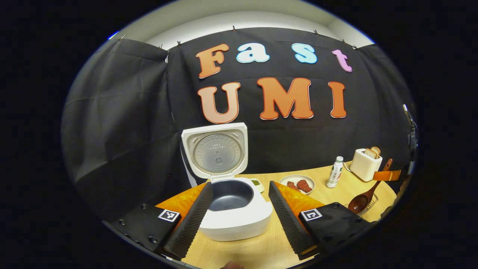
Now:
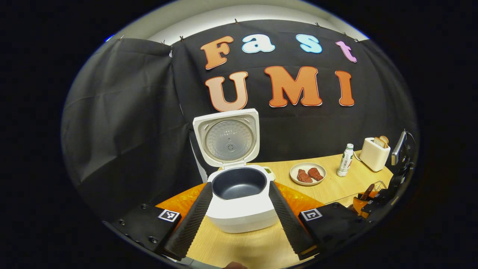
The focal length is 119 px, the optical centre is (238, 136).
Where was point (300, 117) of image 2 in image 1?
[291, 130]
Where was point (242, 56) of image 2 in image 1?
[236, 65]
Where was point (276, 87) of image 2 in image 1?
[267, 99]
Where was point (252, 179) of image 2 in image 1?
[240, 191]
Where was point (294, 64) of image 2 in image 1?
[287, 75]
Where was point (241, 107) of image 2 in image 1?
[232, 118]
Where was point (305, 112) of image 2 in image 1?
[295, 124]
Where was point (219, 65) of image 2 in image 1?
[213, 74]
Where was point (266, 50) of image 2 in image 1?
[261, 60]
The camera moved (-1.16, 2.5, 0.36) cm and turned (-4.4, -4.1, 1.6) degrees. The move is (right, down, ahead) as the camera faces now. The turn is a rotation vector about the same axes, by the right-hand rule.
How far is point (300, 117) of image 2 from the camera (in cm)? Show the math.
Match in image 1: (291, 130)
Lens distortion: too large to triangulate
Depth by eye ≈ 66.4 cm
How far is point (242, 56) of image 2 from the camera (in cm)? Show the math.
Match in image 1: (236, 65)
Lens distortion: too large to triangulate
Depth by eye ≈ 64.5 cm
